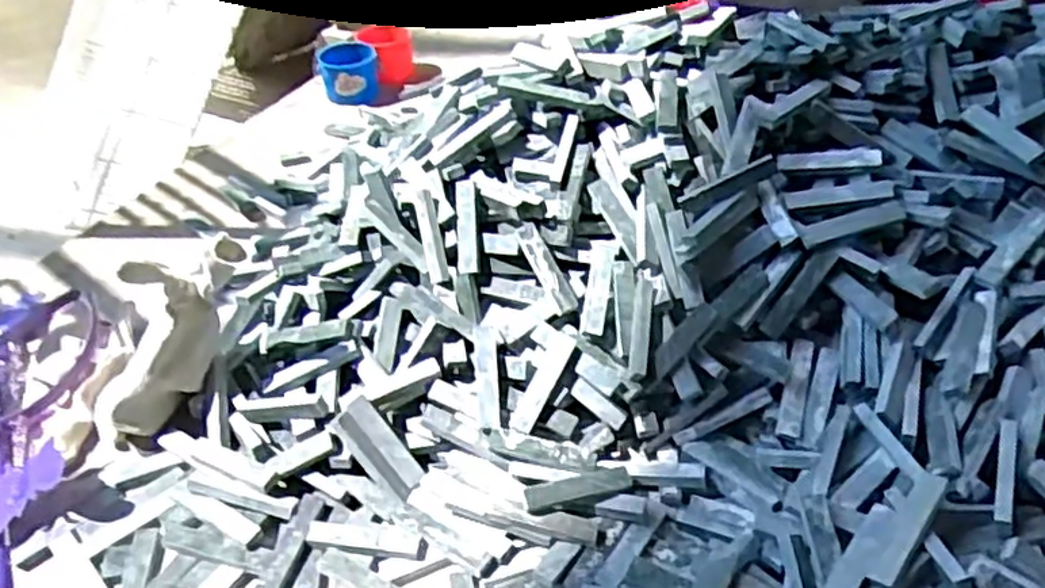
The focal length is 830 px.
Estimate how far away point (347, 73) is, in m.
0.811
